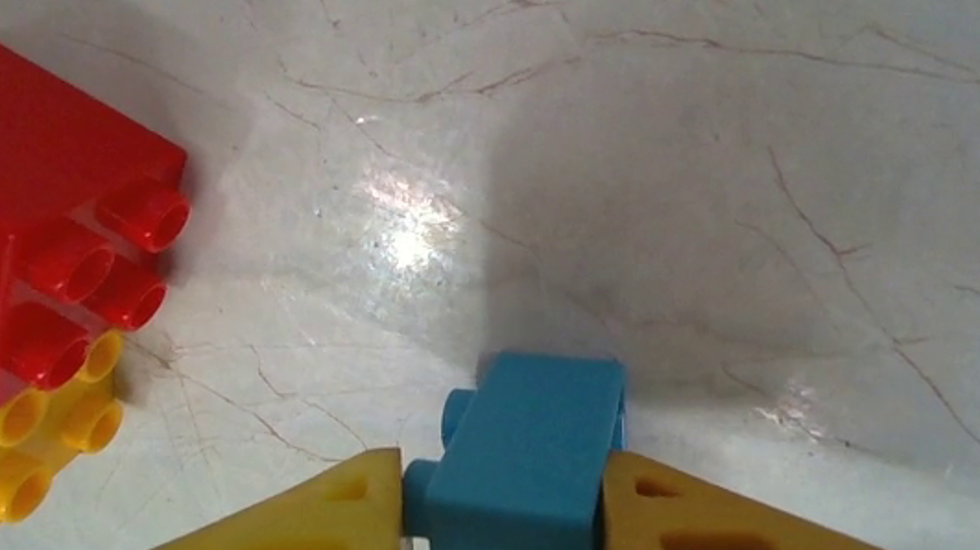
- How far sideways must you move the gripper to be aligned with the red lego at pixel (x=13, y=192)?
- 58 mm to the left
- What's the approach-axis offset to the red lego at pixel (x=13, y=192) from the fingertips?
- around 10 mm
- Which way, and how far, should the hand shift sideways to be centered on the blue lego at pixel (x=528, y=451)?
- 3 mm to the right
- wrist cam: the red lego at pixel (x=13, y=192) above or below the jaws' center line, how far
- 38 mm up
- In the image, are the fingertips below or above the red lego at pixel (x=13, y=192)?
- below
